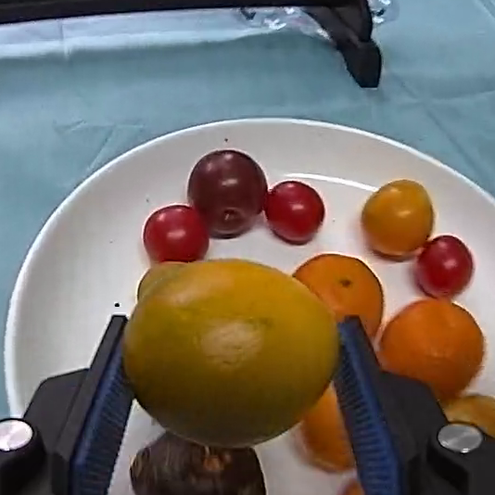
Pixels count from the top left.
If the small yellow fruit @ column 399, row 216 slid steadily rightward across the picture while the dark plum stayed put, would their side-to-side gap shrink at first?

No.

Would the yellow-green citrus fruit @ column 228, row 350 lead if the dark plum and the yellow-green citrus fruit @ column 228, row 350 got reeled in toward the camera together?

Yes.

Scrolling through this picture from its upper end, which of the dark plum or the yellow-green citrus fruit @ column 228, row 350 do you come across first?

The dark plum.

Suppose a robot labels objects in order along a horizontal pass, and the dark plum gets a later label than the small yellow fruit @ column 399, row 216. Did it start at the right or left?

Right.

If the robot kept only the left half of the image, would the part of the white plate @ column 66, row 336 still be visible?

Yes.

